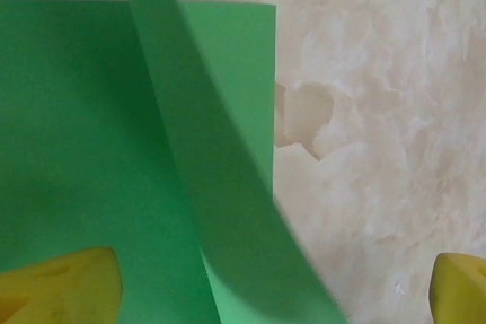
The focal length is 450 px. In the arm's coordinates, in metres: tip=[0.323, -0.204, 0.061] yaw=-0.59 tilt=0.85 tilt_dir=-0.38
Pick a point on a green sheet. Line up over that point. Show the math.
Green sheet: at (47, 160)
Going straight down, the gripper lands at: (157, 203)
Offset right in the image ~ -0.026 m
Offset up in the image ~ 0.021 m
Image right, in the arm's axes = (cos(yaw), sin(yaw)) = (cos(-0.59), sin(-0.59)) = (0.831, -0.556)
Image up, in the arm's axes = (-sin(yaw), cos(yaw)) = (0.556, 0.831)
Move = offset right * image right + offset up * image up = -0.026 * (0.831, -0.556) + 0.021 * (0.556, 0.831) = (-0.010, 0.032) m
Target = tip + move = (0.323, -0.204) + (-0.010, 0.032) = (0.313, -0.172) m
Distance to move = sqrt((-0.010)**2 + 0.032**2) = 0.034 m
Lined up already (within 0.02 m)? 0.034 >= 0.02, so no
